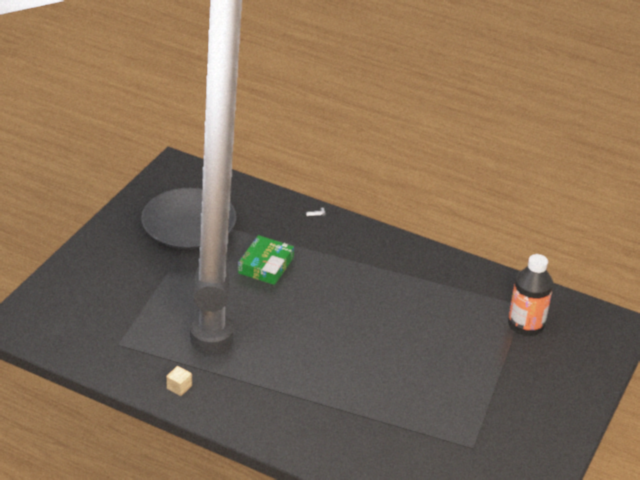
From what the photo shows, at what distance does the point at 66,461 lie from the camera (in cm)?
324.7

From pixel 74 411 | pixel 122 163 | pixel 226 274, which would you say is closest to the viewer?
pixel 226 274

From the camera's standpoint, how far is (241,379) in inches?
86.98

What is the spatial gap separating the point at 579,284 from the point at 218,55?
2150mm

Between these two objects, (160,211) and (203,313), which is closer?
(203,313)

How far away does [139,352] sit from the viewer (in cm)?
224.9

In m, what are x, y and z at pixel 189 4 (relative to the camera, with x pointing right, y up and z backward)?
(-0.473, 0.853, -4.920)

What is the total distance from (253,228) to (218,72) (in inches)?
24.98

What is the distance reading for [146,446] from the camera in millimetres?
3294

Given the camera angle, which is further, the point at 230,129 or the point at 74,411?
the point at 74,411

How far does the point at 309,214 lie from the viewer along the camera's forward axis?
100.16 inches

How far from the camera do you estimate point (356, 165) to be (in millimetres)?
4212

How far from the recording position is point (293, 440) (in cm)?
211.5

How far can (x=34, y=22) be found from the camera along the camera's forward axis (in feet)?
15.676

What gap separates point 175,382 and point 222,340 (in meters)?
0.116

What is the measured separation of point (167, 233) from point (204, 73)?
216.8cm

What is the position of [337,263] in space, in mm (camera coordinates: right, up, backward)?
(31, -42, -2443)
